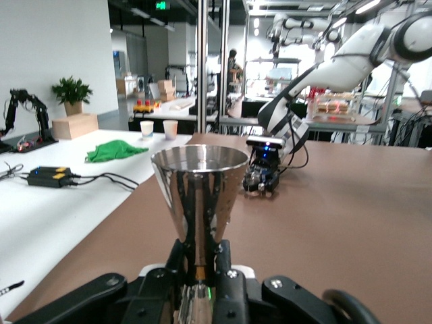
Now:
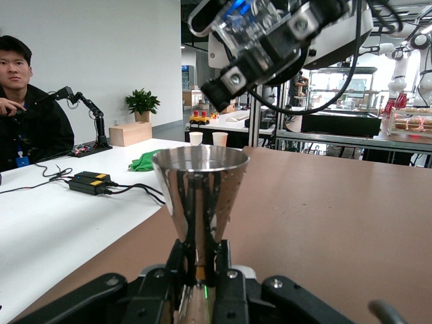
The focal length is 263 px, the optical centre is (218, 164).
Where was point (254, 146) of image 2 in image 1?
[202, 133]
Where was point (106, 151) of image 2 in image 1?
[52, 145]
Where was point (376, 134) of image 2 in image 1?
[304, 117]
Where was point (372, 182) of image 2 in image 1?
[304, 157]
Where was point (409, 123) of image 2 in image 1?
[328, 106]
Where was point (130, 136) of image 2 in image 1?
[76, 128]
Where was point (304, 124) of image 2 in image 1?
[244, 110]
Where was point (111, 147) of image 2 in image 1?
[56, 141]
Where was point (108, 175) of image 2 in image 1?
[68, 168]
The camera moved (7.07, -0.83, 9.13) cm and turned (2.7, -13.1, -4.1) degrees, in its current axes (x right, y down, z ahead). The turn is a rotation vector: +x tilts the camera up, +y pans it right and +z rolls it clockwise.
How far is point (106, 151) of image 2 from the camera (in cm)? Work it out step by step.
Match in image 1: (52, 145)
Lens distortion: small
Corrected for the turn = (52, 145) rotated by (-2.7, 13.1, 4.1) degrees = (128, 150)
Shift in x = 128 - 106 = 22 px
Pixels from centre = 128 - 218 = -90 px
Depth = (focal length × move right - pixels from centre × move ahead) / shift = (263 × 7.07 - (-90) × 9.13) / 22 = (1859.41 - (-821.7)) / 22 = 2681.11 / 22 = 121.9 cm
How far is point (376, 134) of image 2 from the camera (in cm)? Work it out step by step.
Match in image 1: (304, 117)
Lens distortion: small
Corrected for the turn = (304, 117) rotated by (-2.7, 13.1, 4.1) degrees = (380, 134)
Shift in x = 380 - 376 = 4 px, too small to triangulate
Estimated depth ≈ 166.2 cm
